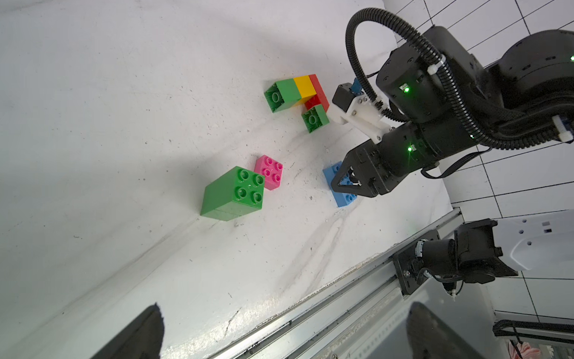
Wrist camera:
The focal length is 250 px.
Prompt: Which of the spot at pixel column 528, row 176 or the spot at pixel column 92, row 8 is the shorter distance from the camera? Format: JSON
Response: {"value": "spot at pixel column 92, row 8"}

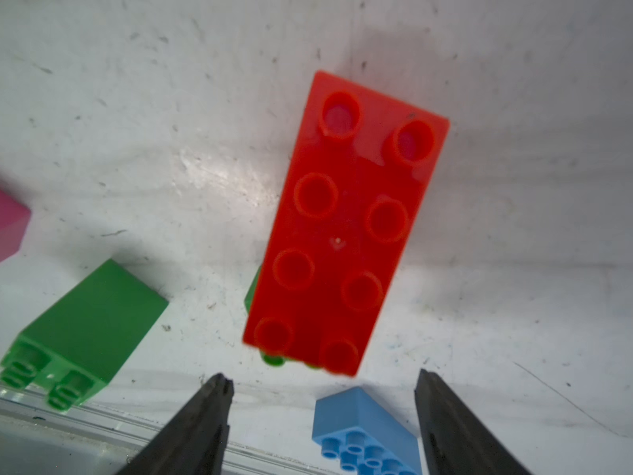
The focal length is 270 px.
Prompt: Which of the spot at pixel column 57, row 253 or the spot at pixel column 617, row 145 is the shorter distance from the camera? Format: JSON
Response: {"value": "spot at pixel column 617, row 145"}

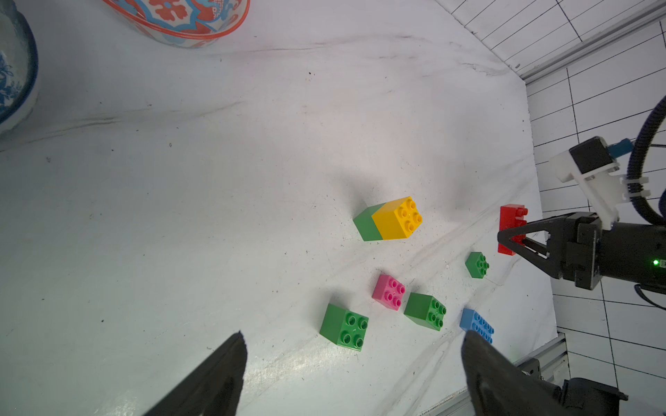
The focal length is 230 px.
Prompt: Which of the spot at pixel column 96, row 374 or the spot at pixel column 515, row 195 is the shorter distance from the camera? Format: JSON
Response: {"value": "spot at pixel column 96, row 374"}

